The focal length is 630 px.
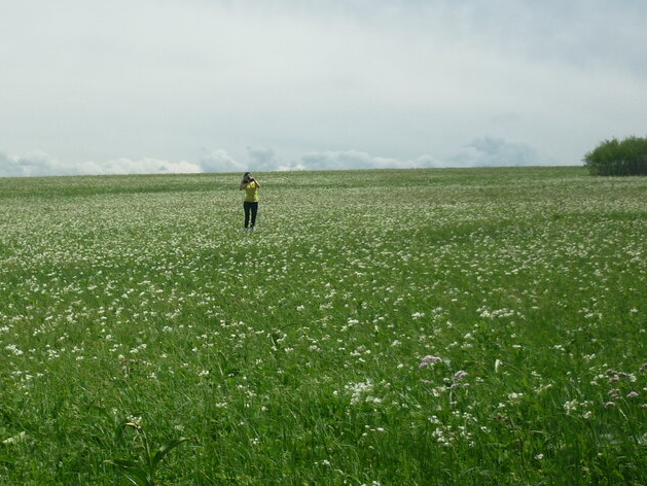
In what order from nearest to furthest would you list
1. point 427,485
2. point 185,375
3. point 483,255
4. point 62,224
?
1. point 427,485
2. point 185,375
3. point 483,255
4. point 62,224

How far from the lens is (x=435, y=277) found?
16.5 metres

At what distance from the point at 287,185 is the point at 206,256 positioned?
5294cm

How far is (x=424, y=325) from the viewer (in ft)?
38.1

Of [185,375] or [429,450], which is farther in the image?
[185,375]

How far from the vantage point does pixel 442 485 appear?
573 cm

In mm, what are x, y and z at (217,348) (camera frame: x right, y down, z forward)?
(-1798, 1748, 10446)

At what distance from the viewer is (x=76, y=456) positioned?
242 inches

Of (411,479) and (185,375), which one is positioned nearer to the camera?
(411,479)

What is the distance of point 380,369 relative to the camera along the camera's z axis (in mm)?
9049

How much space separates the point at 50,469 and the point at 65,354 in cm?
466

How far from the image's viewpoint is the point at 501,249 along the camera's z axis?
70.6ft

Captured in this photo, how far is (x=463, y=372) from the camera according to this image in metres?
7.99

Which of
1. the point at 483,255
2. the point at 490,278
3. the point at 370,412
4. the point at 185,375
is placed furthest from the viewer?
the point at 483,255

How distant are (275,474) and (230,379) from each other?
290cm

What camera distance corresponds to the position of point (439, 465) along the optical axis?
605 centimetres

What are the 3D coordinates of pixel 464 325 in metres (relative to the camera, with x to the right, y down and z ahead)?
(2.38, 1.42, 11.54)

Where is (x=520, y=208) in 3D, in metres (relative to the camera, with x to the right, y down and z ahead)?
(11.07, -2.07, 37.86)

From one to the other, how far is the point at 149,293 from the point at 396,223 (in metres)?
17.0

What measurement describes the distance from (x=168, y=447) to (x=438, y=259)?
14793mm

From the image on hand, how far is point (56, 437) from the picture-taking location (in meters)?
6.71

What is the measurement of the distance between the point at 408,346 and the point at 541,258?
33.8 ft

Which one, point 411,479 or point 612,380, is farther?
point 612,380
